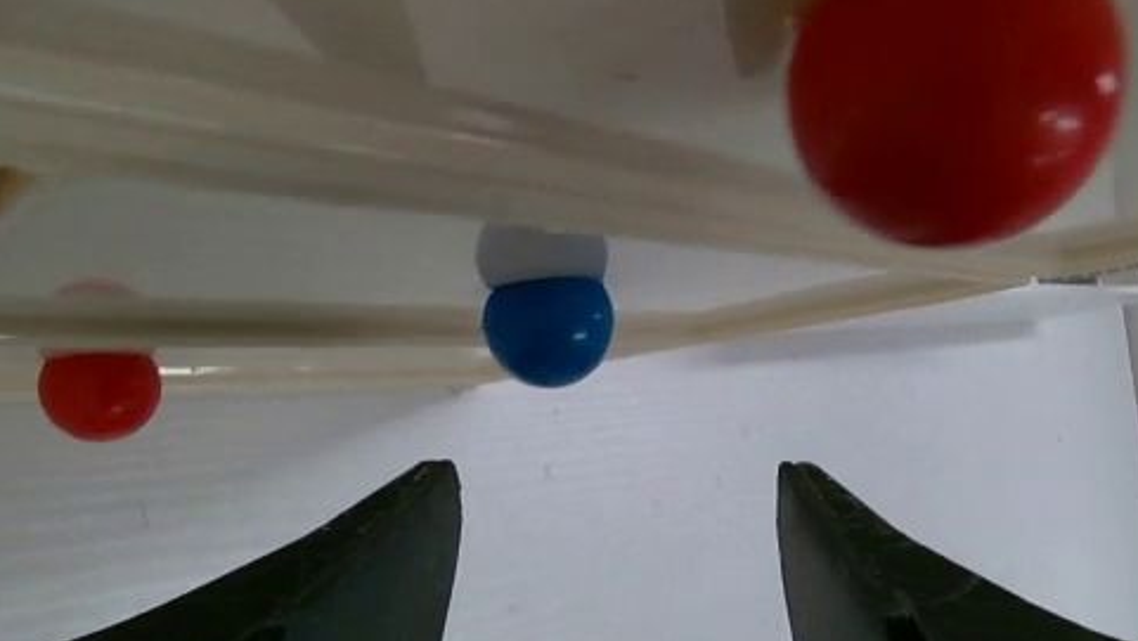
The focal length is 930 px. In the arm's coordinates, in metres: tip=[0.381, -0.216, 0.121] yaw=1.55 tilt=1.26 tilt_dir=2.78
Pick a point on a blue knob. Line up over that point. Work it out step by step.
Blue knob: at (550, 329)
Spot straight below the gripper: (294, 519)
Offset right in the image ≈ -0.022 m (as if seen from straight overhead; perspective puts the point's pixel right of the landing spot)
Offset up in the image ≈ 0.019 m
Image right, in the arm's axes = (cos(yaw), sin(yaw)) = (cos(1.55), sin(1.55)) = (0.021, 1.000)
Image up, in the arm's axes = (-sin(yaw), cos(yaw)) = (-1.000, 0.021)
Move = offset right · image right + offset up · image up = -0.022 · (0.021, 1.000) + 0.019 · (-1.000, 0.021) = (-0.019, -0.022) m
New position = tip + move = (0.381, -0.216) + (-0.019, -0.022) = (0.362, -0.238) m
Distance to move = √((-0.019)² + (-0.022)²) = 0.029 m
Lined up to begin with (within 0.02 m)? 0.029 ≥ 0.02, so no
